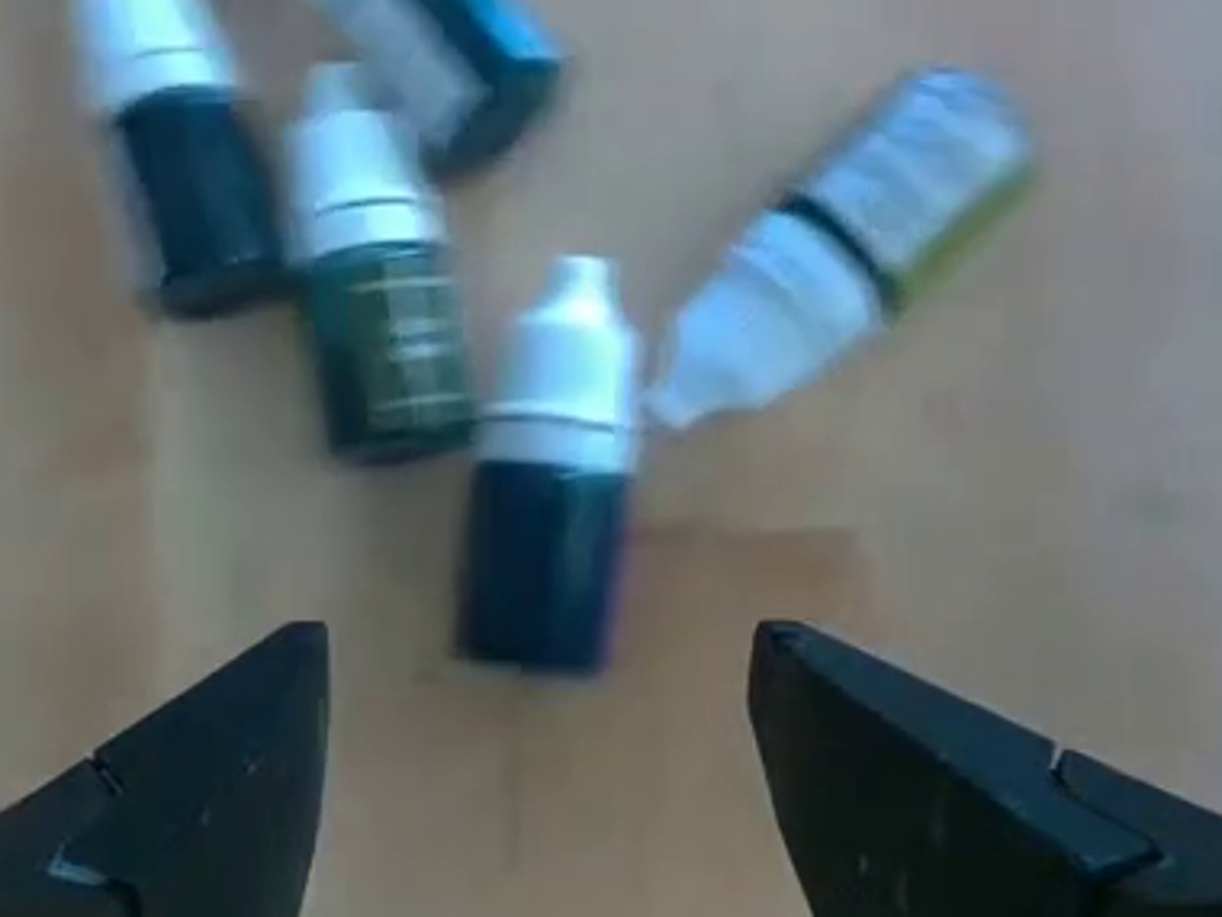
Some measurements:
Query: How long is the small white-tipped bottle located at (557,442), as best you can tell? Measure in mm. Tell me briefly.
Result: Best guess, 49 mm.
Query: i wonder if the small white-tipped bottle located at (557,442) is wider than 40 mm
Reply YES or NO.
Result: NO
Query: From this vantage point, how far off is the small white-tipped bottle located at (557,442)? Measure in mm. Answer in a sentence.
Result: Its depth is about 121 mm.
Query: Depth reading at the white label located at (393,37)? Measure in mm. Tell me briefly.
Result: Maybe 127 mm.
